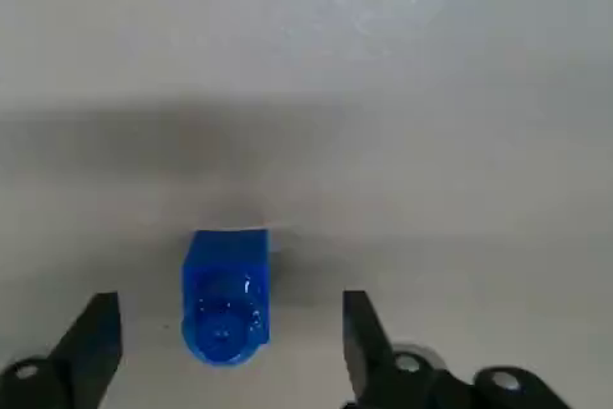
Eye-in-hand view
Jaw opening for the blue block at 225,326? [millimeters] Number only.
28

